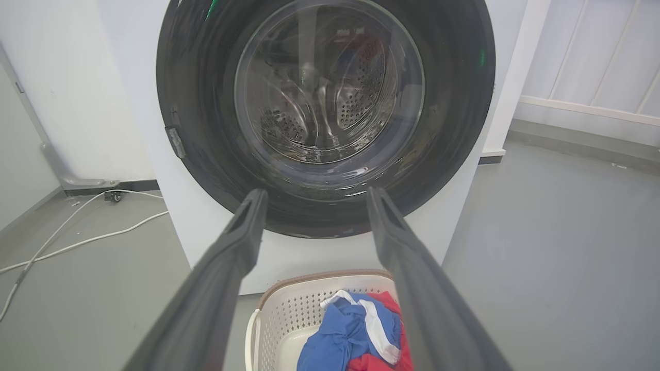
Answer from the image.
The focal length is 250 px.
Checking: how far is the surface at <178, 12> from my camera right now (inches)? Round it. 12
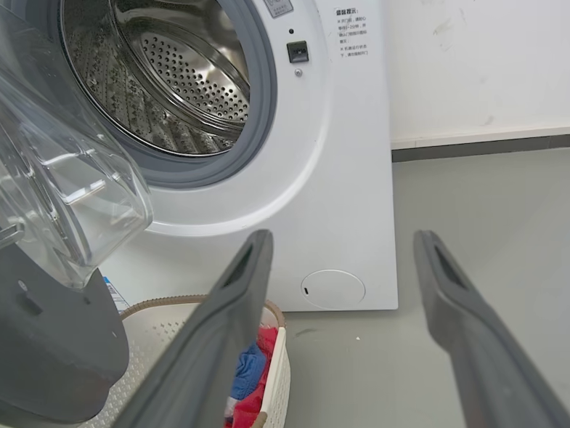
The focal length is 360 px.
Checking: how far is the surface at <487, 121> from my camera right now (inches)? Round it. 37
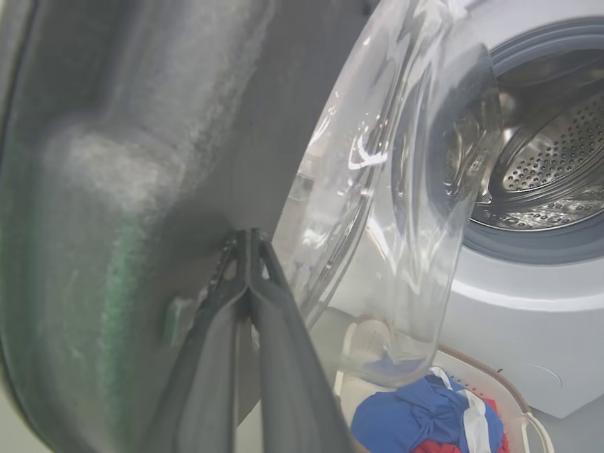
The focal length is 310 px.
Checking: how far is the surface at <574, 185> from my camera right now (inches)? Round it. 29
